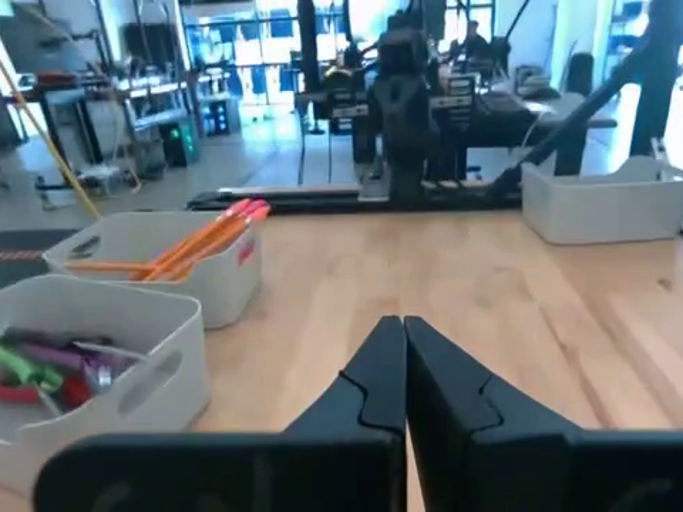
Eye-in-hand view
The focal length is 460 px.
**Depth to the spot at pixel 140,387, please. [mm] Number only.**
299

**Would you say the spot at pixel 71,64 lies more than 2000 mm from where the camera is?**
Yep

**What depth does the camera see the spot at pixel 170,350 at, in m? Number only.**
0.32

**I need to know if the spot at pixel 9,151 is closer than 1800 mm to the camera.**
Nope

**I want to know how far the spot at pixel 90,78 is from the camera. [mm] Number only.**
4238

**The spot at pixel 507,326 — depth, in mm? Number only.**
432

